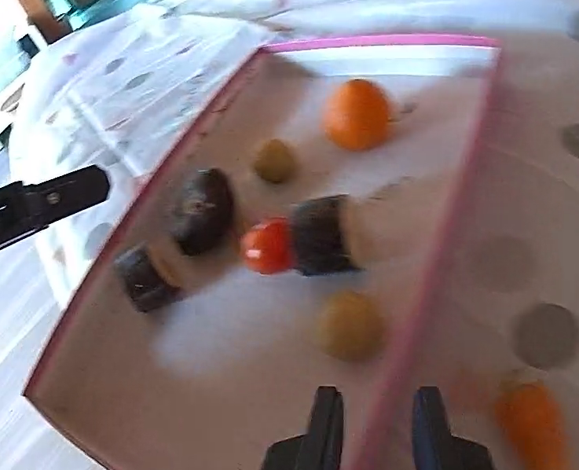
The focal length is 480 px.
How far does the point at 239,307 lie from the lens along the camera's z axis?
0.794ft

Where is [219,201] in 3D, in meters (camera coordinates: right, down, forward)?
(-0.038, -0.018, 0.257)

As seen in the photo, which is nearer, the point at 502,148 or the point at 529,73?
the point at 502,148

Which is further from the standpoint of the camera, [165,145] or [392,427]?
[165,145]

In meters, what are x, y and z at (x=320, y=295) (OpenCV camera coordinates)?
(0.015, 0.028, 0.227)

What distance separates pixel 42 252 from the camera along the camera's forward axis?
416mm

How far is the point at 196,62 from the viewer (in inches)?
18.24

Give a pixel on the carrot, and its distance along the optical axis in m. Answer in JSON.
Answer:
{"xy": [536, 431], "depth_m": 0.148}

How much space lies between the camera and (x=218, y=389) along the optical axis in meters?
0.217

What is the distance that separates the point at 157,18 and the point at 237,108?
1.262 feet

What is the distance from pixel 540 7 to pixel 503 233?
0.658ft

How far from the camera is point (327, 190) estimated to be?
268 mm

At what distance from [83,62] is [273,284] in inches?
22.70

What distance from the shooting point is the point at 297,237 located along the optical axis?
21.2 centimetres

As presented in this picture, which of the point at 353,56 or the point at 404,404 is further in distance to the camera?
the point at 353,56

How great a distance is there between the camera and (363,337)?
0.187m

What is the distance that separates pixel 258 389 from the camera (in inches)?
8.23

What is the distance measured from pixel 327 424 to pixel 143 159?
1.062ft
